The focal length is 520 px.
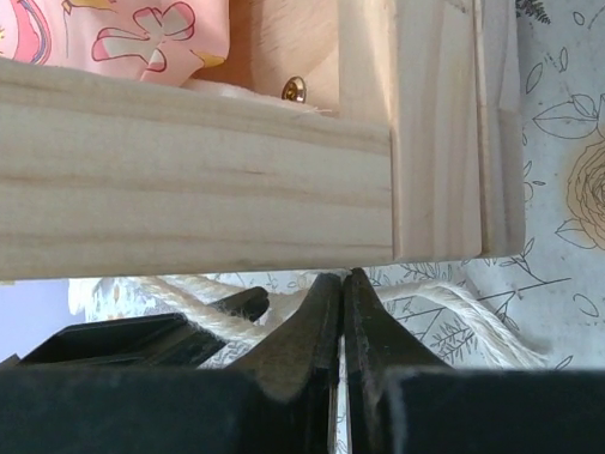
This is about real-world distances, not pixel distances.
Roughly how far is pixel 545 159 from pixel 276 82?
0.108 m

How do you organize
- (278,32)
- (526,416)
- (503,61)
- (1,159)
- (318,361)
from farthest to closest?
1. (278,32)
2. (503,61)
3. (318,361)
4. (1,159)
5. (526,416)

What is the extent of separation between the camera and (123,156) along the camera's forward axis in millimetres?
65

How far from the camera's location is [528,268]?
20.0 centimetres

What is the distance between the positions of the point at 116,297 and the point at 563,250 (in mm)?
543

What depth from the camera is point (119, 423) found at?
0.033 m

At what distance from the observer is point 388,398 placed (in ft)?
0.117

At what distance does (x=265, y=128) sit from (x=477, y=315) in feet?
0.570

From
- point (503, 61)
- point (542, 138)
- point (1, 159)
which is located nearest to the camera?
point (1, 159)

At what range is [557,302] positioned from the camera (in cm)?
19.0

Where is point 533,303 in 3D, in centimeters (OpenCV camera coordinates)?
(9.2, 3.0, 19.8)

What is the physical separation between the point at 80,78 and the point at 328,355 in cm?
5.5

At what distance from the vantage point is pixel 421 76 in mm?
96

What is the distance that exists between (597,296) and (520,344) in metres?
0.038

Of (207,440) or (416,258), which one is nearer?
(207,440)

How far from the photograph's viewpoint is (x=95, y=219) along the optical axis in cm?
6.3

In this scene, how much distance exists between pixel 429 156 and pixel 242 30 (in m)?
0.115

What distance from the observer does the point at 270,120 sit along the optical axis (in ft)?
0.251

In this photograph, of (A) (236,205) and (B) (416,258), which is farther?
(B) (416,258)

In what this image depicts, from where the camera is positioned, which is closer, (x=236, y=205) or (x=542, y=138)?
(x=236, y=205)

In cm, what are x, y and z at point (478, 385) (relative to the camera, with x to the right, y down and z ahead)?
(1.1, 1.0, 3.2)

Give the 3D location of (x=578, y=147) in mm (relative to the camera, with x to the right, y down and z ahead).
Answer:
(103, -30, 184)

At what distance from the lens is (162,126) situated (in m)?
0.068
